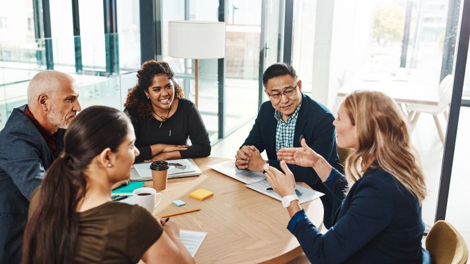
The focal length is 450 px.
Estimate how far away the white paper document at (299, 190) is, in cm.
213.5
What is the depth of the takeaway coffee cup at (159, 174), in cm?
213.7
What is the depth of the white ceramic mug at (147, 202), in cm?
178.7
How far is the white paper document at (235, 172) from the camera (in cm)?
238.7
